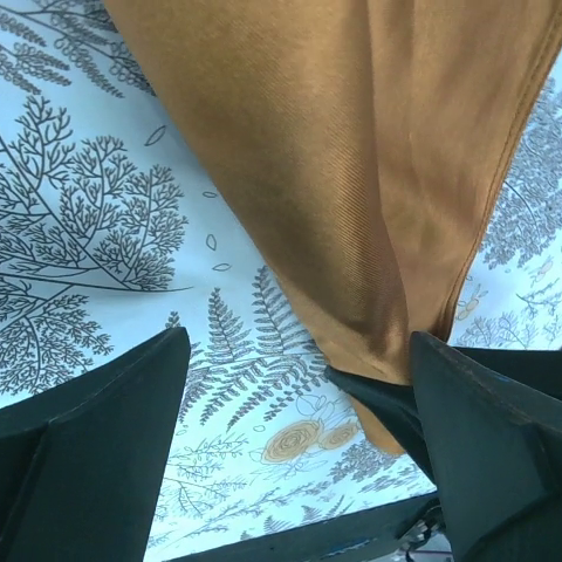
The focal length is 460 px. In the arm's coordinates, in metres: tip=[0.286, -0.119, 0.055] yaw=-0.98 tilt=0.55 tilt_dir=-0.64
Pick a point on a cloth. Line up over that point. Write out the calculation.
Cloth: pixel (353, 125)
Going straight down, the gripper lands at: (247, 275)
Gap right in the image ≈ 0.020 m
Gap up in the image ≈ 0.066 m
Image right, in the arm's axes = (cos(yaw), sin(yaw)) = (cos(-0.98), sin(-0.98)) = (0.557, -0.830)
Image up, in the arm's axes = (-sin(yaw), cos(yaw)) = (0.830, 0.557)
Move = gap right × image right + gap up × image up = 0.020 × (0.557, -0.830) + 0.066 × (0.830, 0.557) = (0.066, 0.020) m
Target = tip + move = (0.286, -0.119) + (0.066, 0.020) = (0.352, -0.099) m
Distance to move = √(0.066² + 0.020²) = 0.069 m
Lined up to begin with (within 0.02 m)? 0.069 ≥ 0.02, so no
